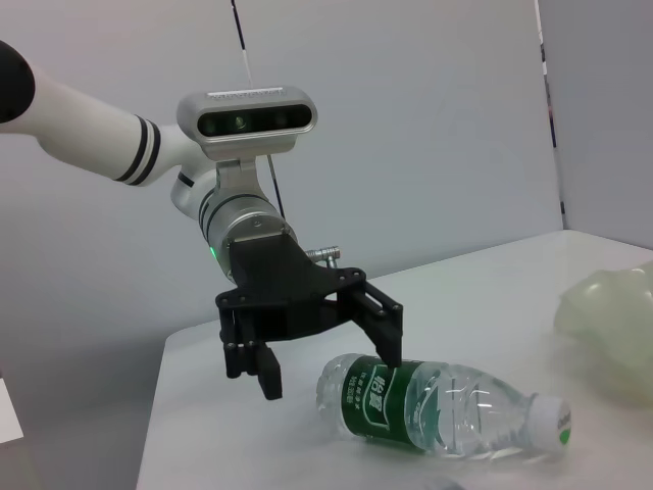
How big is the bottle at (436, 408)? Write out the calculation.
Physical size ~ 17.7 cm
Endpoints: (316, 390), (569, 429)
Apparent size = sqrt((569 - 316)**2 + (429 - 390)**2) = 256 px
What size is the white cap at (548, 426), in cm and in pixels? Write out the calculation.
Physical size ~ 3.2 cm
Endpoints: (544, 450), (553, 397)
Apparent size = sqrt((553 - 544)**2 + (450 - 397)**2) = 54 px
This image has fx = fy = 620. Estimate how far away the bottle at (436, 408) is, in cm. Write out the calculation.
Depth = focal length * physical size / apparent size = 620 * 17.7 / 256 = 42.9 cm
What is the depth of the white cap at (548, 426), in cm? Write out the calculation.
Depth = focal length * physical size / apparent size = 620 * 3.2 / 54 = 36.7 cm
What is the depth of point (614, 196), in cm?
79.4
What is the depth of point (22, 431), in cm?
85.6
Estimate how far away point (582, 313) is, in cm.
50.2
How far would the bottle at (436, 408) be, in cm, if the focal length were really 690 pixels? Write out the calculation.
Depth = focal length * physical size / apparent size = 690 * 17.7 / 256 = 47.7 cm
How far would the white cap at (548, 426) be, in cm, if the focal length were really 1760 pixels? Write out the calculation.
Depth = focal length * physical size / apparent size = 1760 * 3.2 / 54 = 104.3 cm
